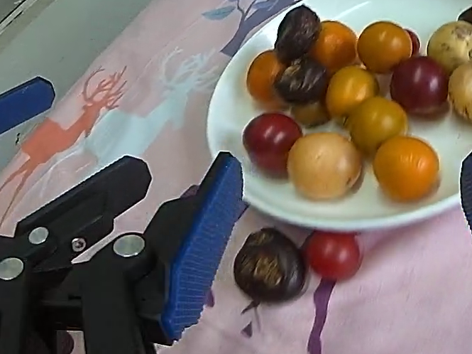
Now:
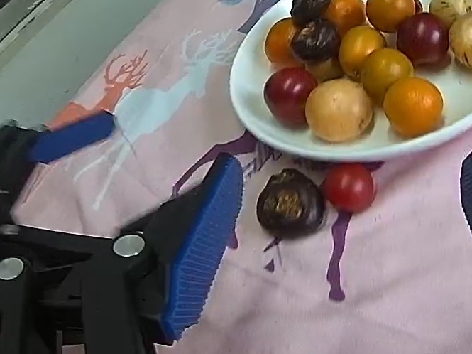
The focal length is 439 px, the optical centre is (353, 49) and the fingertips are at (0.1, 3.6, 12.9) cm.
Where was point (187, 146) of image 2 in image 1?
[162, 181]
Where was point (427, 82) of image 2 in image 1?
[422, 142]
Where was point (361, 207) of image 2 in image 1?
[346, 275]
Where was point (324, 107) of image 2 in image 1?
[307, 163]
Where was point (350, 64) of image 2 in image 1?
[339, 110]
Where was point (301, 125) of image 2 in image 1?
[282, 177]
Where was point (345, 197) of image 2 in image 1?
[328, 265]
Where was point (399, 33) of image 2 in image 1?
[393, 76]
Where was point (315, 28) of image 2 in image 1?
[301, 67]
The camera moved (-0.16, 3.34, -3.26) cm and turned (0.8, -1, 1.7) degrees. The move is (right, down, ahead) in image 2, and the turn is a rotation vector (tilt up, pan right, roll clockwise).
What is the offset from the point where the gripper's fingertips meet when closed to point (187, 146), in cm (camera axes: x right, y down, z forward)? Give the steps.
Same point in image 1: (162, 181)
Lens distortion: too large to triangulate
Depth by eye ≈ 35.1 cm
Right of the camera ≈ -14.3 cm
Down from the camera ≈ 8.3 cm
Offset = (right, down, depth) − fingertips = (-14.3, 8.3, 35.1) − (0.1, 3.6, 12.9) = (-14.4, 4.7, 22.2) cm
Between the fingers? no
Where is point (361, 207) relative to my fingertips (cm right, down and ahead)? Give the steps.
Same point in image 1: (346, 275)
Lens distortion: too large to triangulate
Depth by eye ≈ 24.6 cm
Right of the camera ≈ 0.5 cm
Down from the camera ≈ 9.3 cm
Offset = (right, down, depth) − fingertips = (0.5, 9.3, 24.6) − (0.1, 3.6, 12.9) = (0.4, 5.7, 11.7) cm
Between the fingers? no
